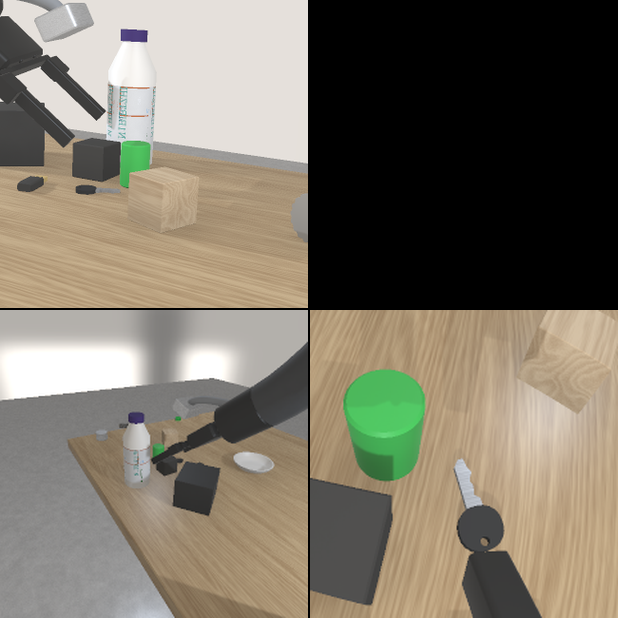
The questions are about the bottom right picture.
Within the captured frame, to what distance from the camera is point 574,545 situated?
0.497 ft

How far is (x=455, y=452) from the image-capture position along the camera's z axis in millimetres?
159

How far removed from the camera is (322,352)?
0.556ft

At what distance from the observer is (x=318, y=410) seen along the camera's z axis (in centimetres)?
15.5

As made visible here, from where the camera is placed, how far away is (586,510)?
0.523 ft

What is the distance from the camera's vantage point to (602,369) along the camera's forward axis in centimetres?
14.9
